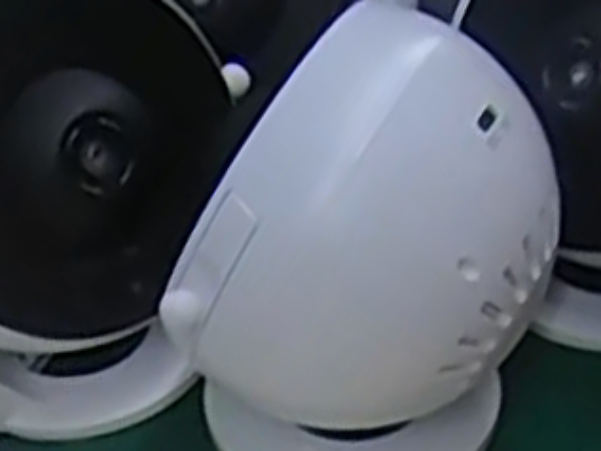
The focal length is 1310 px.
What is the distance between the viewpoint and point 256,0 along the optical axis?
39.9 centimetres

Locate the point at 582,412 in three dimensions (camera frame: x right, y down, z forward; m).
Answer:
(0.083, 0.055, 0.382)

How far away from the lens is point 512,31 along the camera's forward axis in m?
0.390

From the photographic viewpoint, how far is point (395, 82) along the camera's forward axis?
1.012ft

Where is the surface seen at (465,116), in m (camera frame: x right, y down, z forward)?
(0.038, -0.025, 0.306)

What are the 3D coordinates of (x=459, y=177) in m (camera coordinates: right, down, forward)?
(0.037, -0.011, 0.301)

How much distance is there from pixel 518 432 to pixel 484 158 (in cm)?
10.5

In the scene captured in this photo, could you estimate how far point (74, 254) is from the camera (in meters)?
0.354

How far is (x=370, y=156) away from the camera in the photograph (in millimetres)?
303

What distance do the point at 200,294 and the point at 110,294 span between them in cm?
6.0

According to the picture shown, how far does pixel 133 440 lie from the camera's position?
37.6cm

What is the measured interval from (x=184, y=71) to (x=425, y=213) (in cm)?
10.3

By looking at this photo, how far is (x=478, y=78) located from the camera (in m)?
0.317

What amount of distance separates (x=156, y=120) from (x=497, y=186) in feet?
0.341

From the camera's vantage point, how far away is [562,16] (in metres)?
0.376

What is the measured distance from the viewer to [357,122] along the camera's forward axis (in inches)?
11.93

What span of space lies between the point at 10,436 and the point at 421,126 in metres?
0.161

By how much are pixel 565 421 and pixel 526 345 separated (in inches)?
1.21
